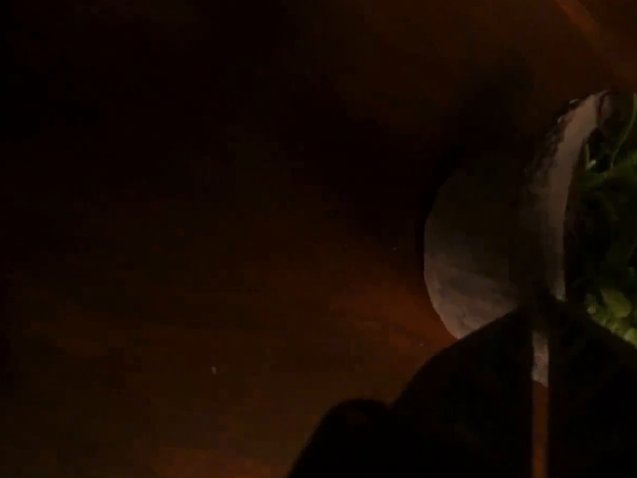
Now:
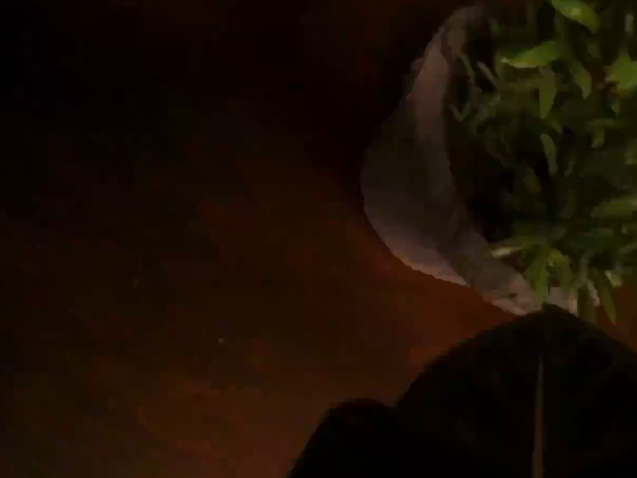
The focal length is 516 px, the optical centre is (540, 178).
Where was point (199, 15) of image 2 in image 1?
[277, 81]
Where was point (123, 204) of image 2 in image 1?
[202, 286]
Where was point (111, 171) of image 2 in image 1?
[189, 251]
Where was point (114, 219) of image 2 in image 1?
[193, 303]
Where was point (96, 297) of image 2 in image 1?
[175, 386]
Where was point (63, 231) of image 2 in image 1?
[139, 318]
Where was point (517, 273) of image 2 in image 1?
hidden
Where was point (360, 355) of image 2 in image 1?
hidden
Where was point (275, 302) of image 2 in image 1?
[349, 380]
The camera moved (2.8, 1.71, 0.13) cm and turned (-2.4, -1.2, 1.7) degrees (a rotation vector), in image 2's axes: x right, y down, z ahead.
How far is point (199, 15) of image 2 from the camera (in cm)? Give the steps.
Match in image 1: (277, 81)
Lens distortion: too large to triangulate
Depth by eye ≈ 14.3 cm
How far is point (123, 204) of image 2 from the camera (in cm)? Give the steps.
Match in image 1: (202, 286)
Lens distortion: too large to triangulate
Depth by eye ≈ 12.0 cm
